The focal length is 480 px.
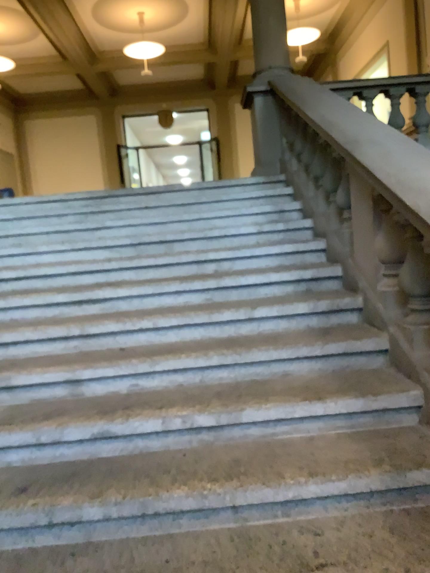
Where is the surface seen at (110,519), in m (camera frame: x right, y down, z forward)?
(-0.36, 0.82, 1.65)

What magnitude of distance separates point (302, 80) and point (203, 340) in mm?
2752

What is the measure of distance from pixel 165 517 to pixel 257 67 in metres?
4.21

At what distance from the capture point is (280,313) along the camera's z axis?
2631 mm

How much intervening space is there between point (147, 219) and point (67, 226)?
0.65m

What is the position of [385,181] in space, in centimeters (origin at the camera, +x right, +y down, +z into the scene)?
(70, -40, 197)

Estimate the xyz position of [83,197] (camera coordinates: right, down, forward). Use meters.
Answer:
(-1.20, -0.76, 4.41)

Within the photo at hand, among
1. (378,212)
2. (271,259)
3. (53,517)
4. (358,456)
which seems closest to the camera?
(53,517)

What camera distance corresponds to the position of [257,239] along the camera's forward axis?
11.4ft

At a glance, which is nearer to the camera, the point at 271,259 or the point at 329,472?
the point at 329,472

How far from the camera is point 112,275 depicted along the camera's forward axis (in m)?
3.11

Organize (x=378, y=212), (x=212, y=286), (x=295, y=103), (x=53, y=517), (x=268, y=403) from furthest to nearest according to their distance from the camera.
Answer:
(x=295, y=103) → (x=212, y=286) → (x=378, y=212) → (x=268, y=403) → (x=53, y=517)

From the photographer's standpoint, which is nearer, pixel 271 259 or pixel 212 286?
pixel 212 286

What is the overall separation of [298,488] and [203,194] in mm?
2960

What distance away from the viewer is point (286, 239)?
11.3ft

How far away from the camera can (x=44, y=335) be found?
8.52 ft

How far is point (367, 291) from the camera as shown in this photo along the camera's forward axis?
252 cm

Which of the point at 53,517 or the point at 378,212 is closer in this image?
the point at 53,517

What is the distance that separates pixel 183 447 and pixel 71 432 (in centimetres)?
45

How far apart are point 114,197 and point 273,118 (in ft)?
5.81

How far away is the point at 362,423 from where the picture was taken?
6.42ft

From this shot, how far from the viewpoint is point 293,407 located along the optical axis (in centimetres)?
194

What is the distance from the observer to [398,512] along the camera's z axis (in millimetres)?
1610
